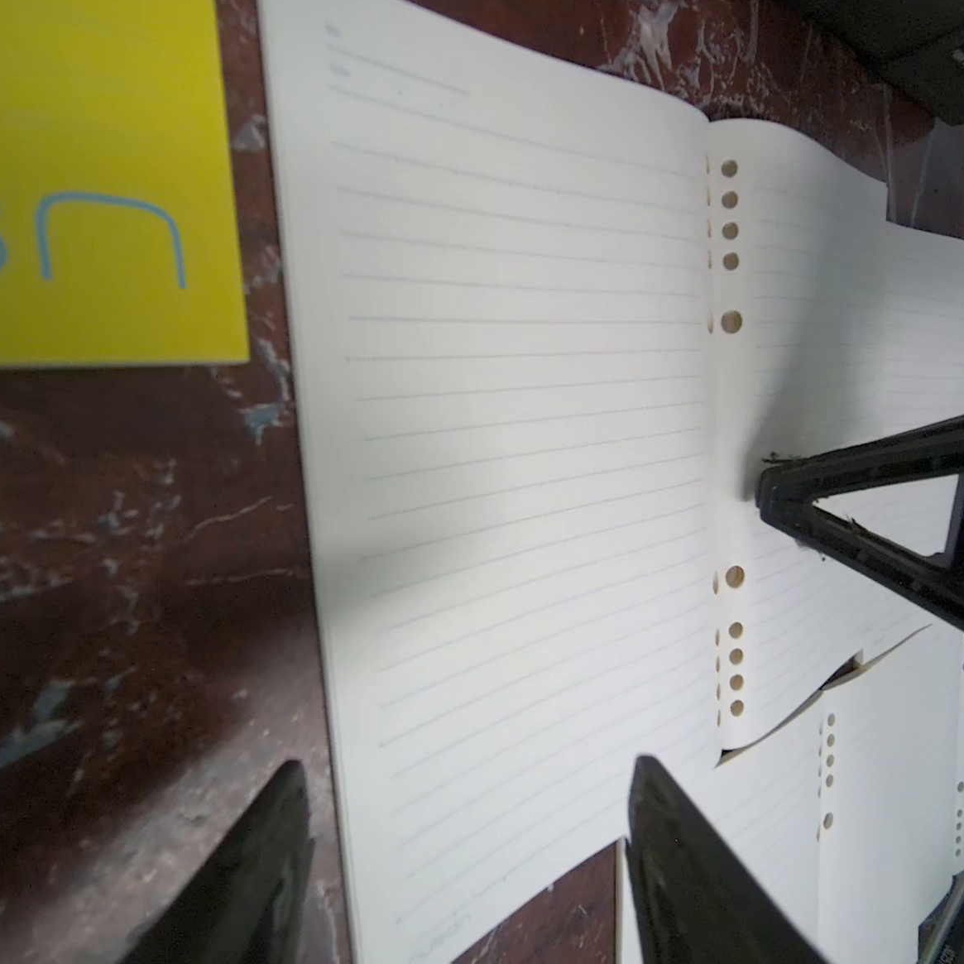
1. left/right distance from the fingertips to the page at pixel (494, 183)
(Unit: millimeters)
right by 7 mm
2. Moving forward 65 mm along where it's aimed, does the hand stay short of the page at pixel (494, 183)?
yep
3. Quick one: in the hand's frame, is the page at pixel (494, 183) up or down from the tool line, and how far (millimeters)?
up by 84 mm
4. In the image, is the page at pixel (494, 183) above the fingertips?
yep
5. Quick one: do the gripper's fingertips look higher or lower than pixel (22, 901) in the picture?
higher
